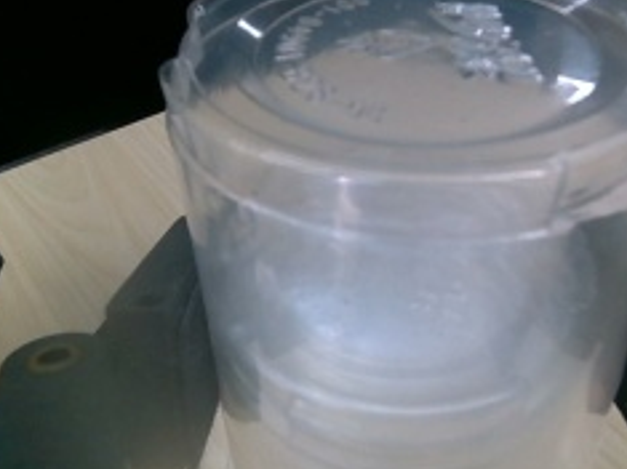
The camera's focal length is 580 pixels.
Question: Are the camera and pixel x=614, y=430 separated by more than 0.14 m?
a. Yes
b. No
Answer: a

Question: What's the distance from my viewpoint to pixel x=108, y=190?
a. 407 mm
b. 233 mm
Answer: a

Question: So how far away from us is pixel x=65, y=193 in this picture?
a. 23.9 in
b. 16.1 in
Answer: b

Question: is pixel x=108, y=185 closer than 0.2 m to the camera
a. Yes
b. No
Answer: b

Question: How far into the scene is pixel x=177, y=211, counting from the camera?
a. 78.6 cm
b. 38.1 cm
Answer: b

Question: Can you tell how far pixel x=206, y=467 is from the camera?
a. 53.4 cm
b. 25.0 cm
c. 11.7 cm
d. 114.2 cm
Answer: b

